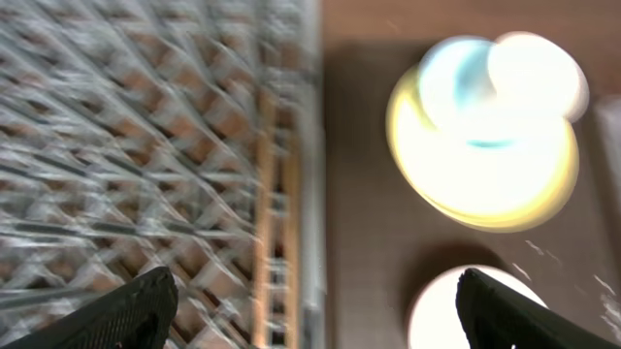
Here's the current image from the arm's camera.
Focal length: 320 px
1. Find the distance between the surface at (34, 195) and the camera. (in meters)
About 0.297 meters.
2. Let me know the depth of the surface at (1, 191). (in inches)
About 11.8 inches.
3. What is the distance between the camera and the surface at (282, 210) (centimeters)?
About 30.3 centimeters.
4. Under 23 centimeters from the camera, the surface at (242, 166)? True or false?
False.
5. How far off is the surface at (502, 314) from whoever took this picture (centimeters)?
About 7.3 centimeters.
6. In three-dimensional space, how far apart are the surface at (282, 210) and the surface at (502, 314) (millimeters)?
About 242 millimeters.
